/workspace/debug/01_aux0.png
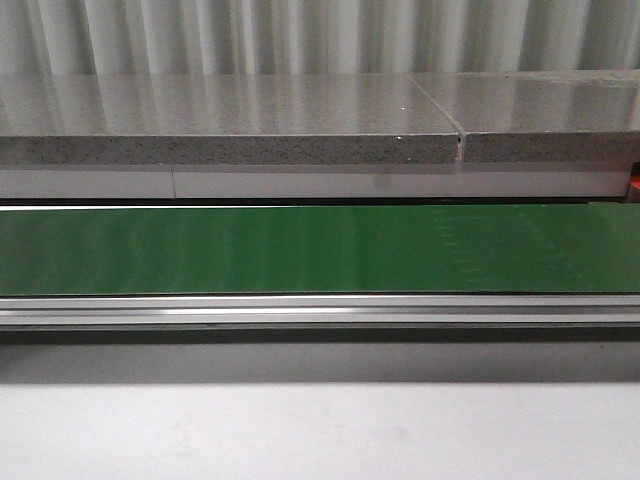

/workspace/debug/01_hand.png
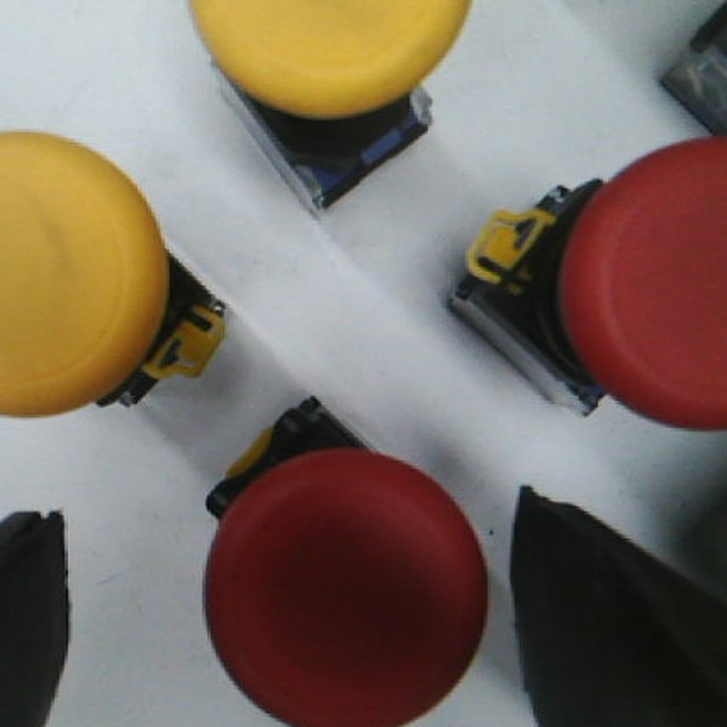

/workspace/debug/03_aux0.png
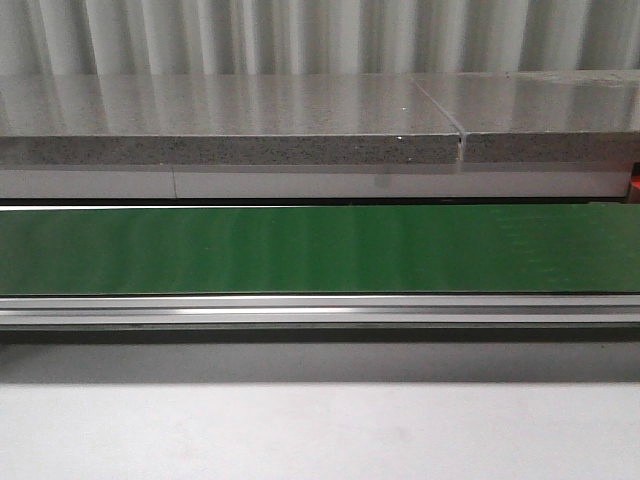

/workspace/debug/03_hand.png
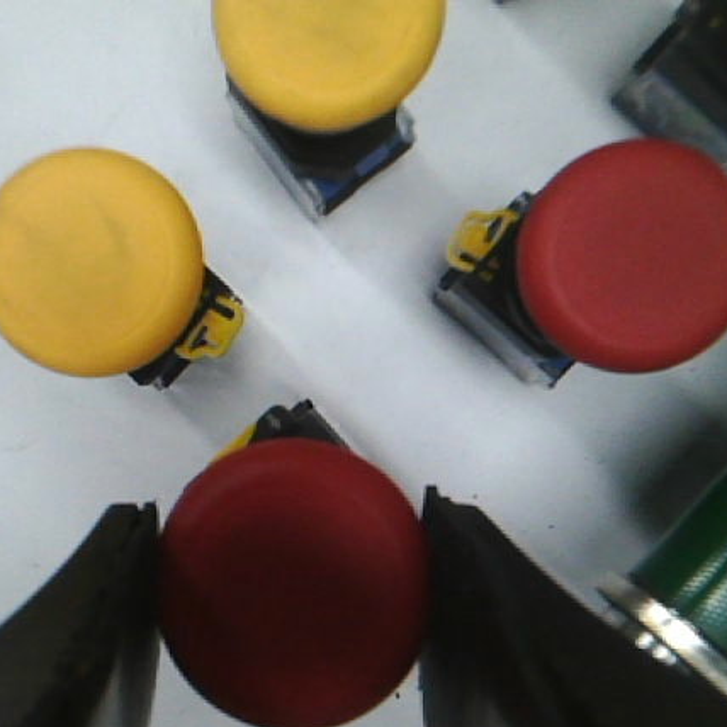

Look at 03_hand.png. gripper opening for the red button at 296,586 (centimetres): 3.9
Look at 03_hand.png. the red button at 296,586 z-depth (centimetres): 11.0
